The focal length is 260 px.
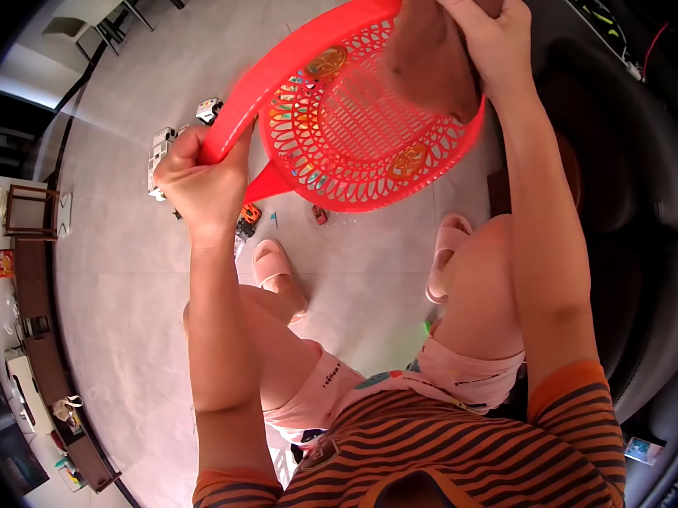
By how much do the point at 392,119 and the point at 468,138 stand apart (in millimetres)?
184

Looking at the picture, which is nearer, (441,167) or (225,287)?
(225,287)

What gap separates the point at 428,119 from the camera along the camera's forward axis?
1.364 feet

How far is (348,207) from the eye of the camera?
1.566 feet

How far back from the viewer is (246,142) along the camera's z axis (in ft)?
0.604

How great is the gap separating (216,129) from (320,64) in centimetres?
35.5

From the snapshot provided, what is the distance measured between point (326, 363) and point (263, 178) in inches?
14.17

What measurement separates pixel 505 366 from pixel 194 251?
0.389 meters

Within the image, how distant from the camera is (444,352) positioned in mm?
341

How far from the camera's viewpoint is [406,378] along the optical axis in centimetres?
34.9

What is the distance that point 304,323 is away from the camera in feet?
2.385

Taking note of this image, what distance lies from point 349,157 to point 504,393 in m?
0.534

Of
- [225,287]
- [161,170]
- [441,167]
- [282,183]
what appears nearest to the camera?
[161,170]

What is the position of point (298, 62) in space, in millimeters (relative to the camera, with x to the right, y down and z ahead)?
(-24, -113, 122)

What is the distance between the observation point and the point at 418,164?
403 mm

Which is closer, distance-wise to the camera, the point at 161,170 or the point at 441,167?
the point at 161,170

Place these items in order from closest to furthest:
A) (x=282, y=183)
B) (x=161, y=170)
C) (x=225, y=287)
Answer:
1. (x=161, y=170)
2. (x=225, y=287)
3. (x=282, y=183)

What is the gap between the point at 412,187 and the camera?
1.333 feet

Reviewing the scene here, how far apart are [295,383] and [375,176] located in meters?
0.387

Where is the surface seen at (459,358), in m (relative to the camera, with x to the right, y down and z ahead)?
(0.166, 0.144, 0.313)

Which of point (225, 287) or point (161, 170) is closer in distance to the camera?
point (161, 170)

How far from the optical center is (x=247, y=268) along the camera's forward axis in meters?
0.750

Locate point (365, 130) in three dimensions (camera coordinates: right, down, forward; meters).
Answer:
(0.052, -0.249, 0.483)
